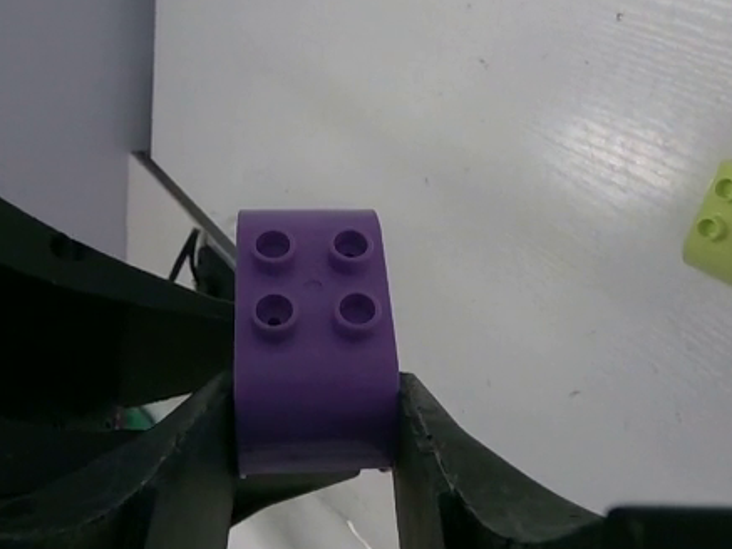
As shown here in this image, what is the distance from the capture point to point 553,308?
1.117 ft

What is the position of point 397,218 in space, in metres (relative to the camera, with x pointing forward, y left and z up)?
(0.424, -0.020, 0.036)

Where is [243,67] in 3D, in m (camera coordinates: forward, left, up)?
(0.541, 0.101, 0.169)

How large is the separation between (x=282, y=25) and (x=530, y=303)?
280 mm

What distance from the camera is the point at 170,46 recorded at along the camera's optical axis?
0.64 meters

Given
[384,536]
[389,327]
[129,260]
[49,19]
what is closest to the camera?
[389,327]

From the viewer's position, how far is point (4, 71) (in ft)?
2.09

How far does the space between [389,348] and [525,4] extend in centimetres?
24.9

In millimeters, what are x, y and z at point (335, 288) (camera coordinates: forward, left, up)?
(139, 6, -3)

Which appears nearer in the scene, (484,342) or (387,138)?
(484,342)

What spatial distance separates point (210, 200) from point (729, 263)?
0.49m

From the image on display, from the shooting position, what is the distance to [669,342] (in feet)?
0.97

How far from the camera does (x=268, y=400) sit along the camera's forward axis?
125mm

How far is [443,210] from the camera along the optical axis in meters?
0.39

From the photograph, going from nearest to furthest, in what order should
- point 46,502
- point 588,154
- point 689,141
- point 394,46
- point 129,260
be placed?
point 46,502
point 689,141
point 588,154
point 394,46
point 129,260

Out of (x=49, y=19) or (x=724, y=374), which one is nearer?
(x=724, y=374)

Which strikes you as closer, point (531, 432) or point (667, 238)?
point (667, 238)

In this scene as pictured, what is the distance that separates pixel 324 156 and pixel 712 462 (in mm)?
310

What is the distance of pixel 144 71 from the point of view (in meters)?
0.72

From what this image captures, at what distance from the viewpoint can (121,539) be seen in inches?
2.55

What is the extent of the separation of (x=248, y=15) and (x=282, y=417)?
0.46m

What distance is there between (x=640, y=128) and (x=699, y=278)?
0.225ft

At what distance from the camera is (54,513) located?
68mm
